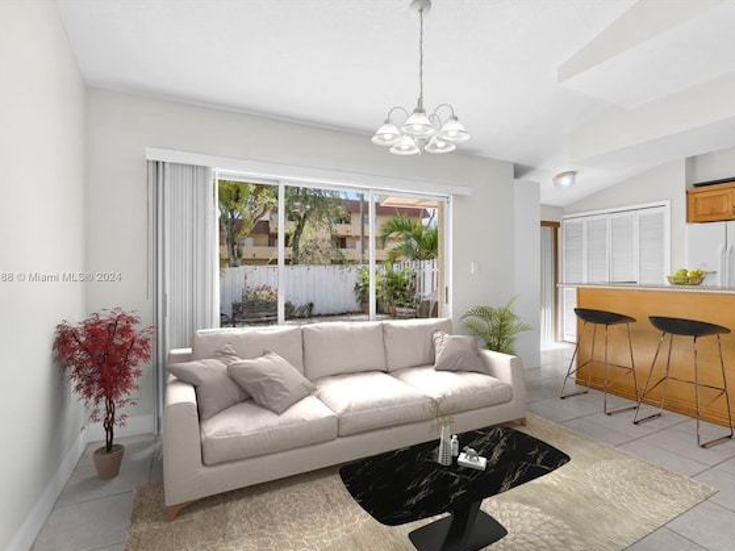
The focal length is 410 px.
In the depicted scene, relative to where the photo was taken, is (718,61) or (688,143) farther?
(688,143)

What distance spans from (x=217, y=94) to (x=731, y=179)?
6.21 metres

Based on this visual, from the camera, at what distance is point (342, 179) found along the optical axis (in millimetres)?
4075

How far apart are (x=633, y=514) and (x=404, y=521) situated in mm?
1510

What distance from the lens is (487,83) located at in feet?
11.7

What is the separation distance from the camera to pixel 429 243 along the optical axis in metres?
4.80

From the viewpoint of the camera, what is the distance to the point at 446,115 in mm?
4028

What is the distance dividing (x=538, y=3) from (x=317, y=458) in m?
3.31

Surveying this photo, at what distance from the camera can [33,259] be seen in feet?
6.77

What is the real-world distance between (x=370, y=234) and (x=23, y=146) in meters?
3.00

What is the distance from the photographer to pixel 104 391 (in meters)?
2.50

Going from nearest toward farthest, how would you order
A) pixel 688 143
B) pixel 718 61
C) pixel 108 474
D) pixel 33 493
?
1. pixel 33 493
2. pixel 108 474
3. pixel 718 61
4. pixel 688 143

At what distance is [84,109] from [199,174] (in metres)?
0.90

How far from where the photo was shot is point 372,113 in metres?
3.82

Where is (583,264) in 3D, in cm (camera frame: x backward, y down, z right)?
(-699, -18, 374)

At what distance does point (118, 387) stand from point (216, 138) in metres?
2.16

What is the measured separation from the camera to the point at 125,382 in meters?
2.57

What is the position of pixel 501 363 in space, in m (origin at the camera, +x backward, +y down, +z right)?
(-3.43, 0.75, 1.14)

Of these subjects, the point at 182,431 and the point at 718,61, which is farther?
the point at 718,61

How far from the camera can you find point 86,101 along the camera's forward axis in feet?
10.4

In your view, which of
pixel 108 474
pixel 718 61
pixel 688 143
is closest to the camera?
pixel 108 474

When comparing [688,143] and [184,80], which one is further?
[688,143]

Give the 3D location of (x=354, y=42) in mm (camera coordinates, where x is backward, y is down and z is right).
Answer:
(-2906, -1660, -92)
